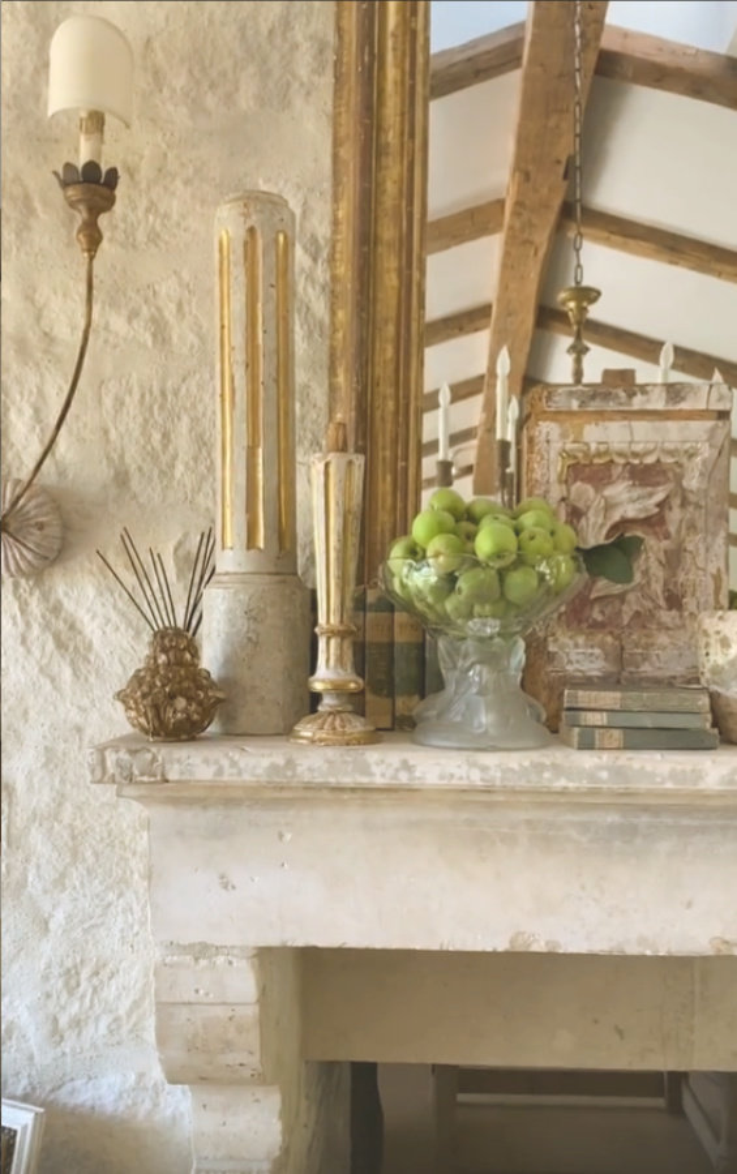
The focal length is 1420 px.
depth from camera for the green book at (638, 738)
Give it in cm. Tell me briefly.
Looking through the camera, the green book at (638, 738) is about 177.4 cm away.
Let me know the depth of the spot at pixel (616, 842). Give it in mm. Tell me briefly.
From the viewpoint of this photo, the spot at pixel (616, 842) is 1813 mm away.
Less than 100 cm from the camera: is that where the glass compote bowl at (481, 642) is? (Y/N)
N
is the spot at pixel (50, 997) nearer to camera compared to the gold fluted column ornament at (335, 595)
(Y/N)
N
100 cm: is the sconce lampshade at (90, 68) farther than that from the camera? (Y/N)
Y
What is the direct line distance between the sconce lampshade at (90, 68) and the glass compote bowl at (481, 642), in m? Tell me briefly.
The sconce lampshade at (90, 68) and the glass compote bowl at (481, 642) are 1.039 m apart.
